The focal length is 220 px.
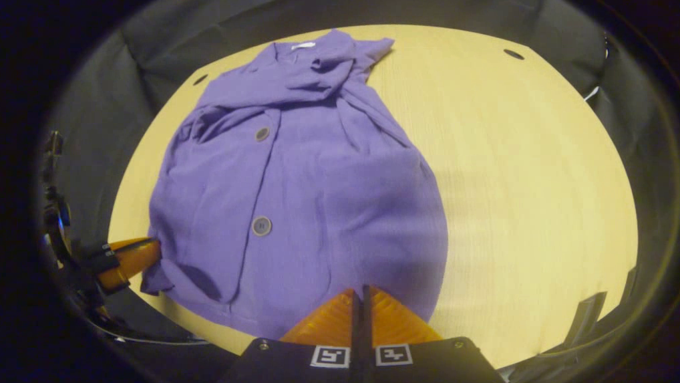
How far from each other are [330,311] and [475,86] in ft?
1.151

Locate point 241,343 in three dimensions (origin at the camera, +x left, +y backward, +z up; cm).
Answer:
(10.1, -14.1, -16.3)

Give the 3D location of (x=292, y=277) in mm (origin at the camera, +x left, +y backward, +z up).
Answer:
(40, -161, -79)

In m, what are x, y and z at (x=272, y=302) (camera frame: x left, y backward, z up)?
(0.060, -0.153, -0.105)

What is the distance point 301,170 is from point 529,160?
0.250m

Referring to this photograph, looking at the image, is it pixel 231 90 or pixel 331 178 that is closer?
pixel 331 178

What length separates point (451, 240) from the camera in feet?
0.512

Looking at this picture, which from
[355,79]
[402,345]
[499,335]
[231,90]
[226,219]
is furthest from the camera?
[231,90]

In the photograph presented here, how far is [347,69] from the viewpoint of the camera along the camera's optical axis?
0.235 metres

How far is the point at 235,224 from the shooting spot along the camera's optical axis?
19.3cm

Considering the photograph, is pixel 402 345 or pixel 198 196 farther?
pixel 198 196

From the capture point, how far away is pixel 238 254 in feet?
0.586

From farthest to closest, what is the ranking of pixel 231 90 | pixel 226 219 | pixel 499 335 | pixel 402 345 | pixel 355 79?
pixel 231 90 > pixel 355 79 > pixel 226 219 > pixel 499 335 > pixel 402 345

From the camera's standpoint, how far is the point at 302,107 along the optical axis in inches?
9.89

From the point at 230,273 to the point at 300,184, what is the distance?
11.9cm

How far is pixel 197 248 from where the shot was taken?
0.619ft

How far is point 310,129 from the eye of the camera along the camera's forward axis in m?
0.232

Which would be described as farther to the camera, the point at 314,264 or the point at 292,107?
the point at 292,107

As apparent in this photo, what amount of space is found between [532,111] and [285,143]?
34.4 cm

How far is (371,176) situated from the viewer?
0.178 m

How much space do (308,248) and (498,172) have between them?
199mm

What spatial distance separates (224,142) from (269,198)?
13.2 centimetres

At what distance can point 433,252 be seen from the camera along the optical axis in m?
0.146
